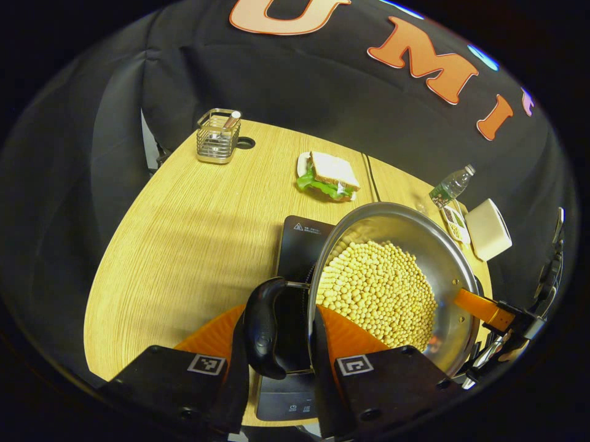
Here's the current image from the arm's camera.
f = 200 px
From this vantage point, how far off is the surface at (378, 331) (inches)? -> ~6.6 inches.
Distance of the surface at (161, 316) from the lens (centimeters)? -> ~18.6 centimeters.
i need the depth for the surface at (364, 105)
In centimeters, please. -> ~48.2 centimeters.
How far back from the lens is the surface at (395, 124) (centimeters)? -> ~51.4 centimeters.
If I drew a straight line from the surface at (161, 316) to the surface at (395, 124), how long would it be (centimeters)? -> ~78.7 centimeters.
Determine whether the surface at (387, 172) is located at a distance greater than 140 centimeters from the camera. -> No.
